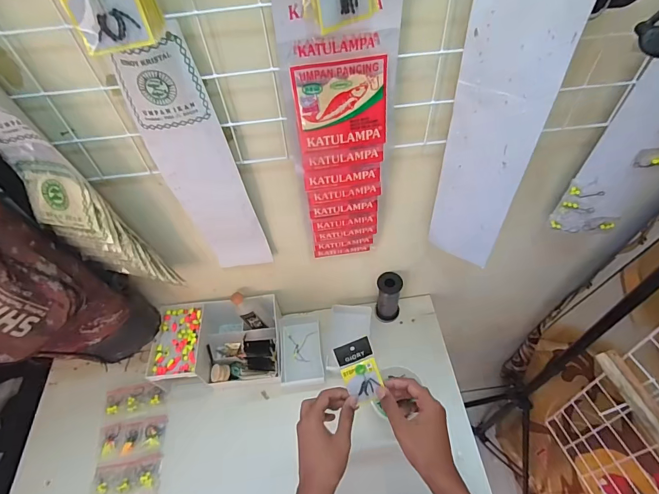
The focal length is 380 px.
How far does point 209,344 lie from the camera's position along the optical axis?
0.776 metres

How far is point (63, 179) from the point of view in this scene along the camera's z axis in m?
0.442

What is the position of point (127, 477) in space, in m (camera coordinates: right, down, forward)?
(-0.348, 0.397, 0.653)

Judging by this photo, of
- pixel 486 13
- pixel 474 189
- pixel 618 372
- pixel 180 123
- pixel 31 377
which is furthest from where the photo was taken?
pixel 31 377

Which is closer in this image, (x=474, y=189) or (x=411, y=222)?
(x=474, y=189)

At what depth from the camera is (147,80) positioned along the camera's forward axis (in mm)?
369

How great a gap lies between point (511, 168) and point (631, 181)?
0.739 ft

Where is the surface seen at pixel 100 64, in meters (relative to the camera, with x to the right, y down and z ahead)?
(-0.230, -0.184, 0.381)

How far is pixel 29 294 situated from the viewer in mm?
485

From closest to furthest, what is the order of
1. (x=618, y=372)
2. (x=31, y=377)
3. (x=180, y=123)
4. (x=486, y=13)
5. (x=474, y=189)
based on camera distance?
(x=486, y=13)
(x=180, y=123)
(x=474, y=189)
(x=618, y=372)
(x=31, y=377)

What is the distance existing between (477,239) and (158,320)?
0.575m

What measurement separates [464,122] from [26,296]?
58.5 cm

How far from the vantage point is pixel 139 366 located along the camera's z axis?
777mm

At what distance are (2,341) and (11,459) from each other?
1.201 feet

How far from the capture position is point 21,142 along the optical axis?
424 millimetres

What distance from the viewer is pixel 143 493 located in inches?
25.24

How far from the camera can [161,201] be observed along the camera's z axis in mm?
539

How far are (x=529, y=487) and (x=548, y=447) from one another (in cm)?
16.0

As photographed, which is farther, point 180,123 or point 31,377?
point 31,377

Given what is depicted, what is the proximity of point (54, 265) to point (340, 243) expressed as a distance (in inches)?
15.73

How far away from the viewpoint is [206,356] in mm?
729

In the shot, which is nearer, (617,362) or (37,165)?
(37,165)

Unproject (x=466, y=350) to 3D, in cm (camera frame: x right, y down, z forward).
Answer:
(39.2, 29.7, 108.6)
